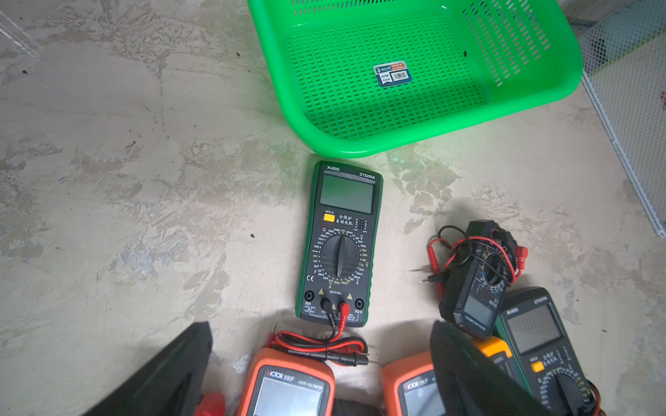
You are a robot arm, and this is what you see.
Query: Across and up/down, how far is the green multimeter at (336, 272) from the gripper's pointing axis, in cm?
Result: It's 1.3cm to the right and 8.8cm down in the gripper's frame.
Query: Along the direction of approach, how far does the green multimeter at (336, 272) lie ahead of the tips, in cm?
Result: 13.0cm.
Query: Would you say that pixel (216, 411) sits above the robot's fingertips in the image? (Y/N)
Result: N.
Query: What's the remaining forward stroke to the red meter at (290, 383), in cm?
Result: 5.5cm along the approach axis.
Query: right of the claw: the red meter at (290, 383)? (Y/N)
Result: N.
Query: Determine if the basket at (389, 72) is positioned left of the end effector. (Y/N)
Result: N.
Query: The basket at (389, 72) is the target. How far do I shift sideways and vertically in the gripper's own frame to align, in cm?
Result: The in-plane displacement from the gripper axis to the basket at (389, 72) amounts to 9.6cm to the right and 9.3cm up.
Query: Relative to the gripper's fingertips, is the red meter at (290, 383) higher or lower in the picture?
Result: In the picture, the red meter at (290, 383) appears lower than the gripper's fingertips.
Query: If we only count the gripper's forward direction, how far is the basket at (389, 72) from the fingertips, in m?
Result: 0.323m in the pointing direction.
